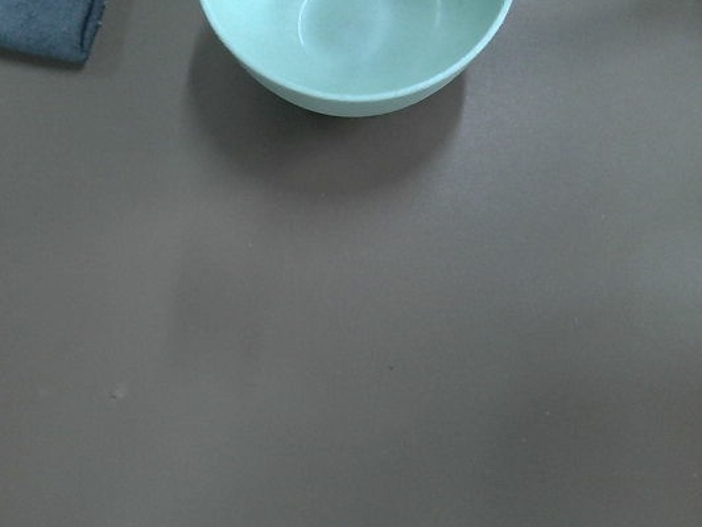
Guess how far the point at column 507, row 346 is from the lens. approximately 28.3 centimeters
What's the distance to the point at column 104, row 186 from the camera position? approximately 29.4 centimeters
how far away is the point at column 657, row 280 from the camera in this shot approximately 28.9 centimeters
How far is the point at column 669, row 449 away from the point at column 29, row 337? approximately 29.6 centimeters
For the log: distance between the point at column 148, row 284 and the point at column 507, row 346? approximately 17.0 centimeters
